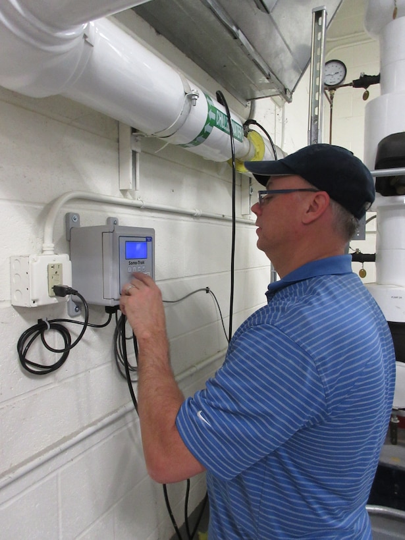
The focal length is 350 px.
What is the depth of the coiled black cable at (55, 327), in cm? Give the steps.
Edge pixels: (80, 294), (26, 371)
Actual size ≈ 22.1 cm
Size in pixels = √((80 − 26)² + (371 − 294)²) = 94 px
Depth = focal length × actual size / size in pixels = 350 × 22.1 / 94 = 82.3 cm
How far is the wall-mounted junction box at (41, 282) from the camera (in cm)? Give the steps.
Edge pixels: (10, 280), (71, 280)
Actual size ≈ 13.2 cm
Size in pixels = 71 − 10 = 61 px
Depth = focal length × actual size / size in pixels = 350 × 13.2 / 61 = 75.7 cm
